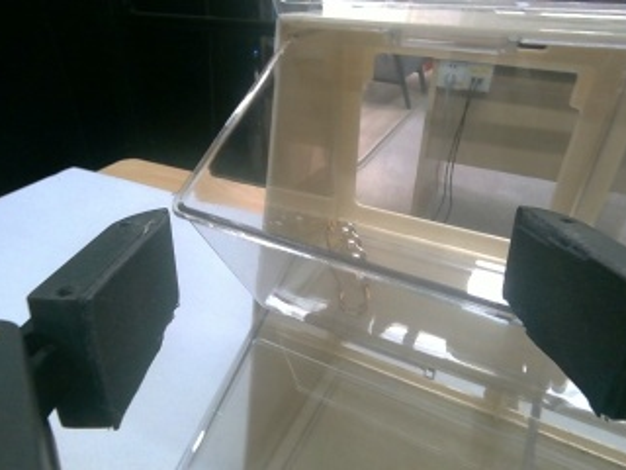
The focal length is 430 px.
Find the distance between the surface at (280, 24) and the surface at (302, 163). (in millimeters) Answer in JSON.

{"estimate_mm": 66}

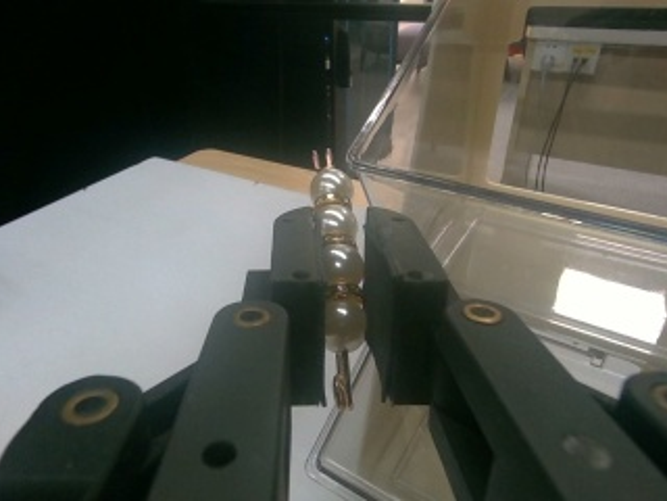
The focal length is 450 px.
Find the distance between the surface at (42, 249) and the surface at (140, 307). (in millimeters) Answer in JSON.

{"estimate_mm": 178}

